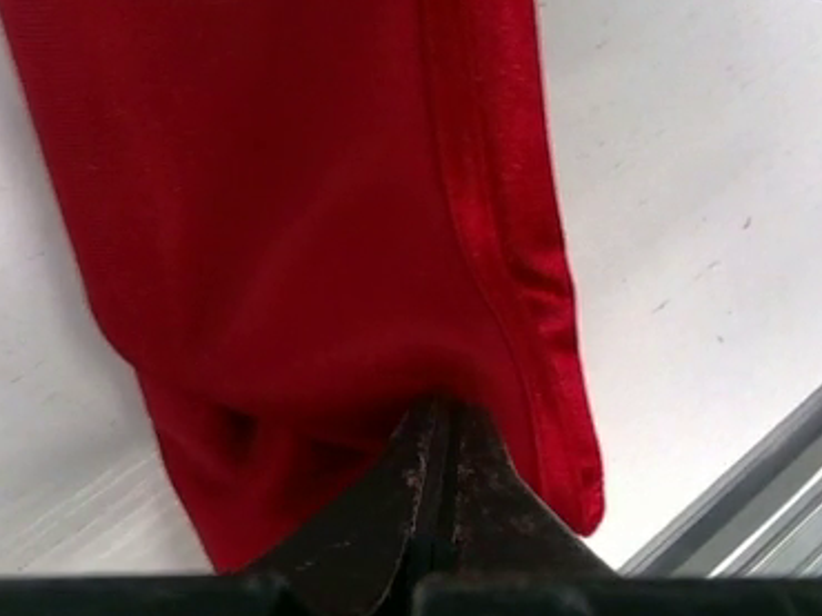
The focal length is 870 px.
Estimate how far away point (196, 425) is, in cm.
14.2
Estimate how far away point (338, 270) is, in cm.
14.0
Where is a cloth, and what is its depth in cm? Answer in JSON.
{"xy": [269, 18], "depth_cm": 12.8}
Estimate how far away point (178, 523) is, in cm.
16.0
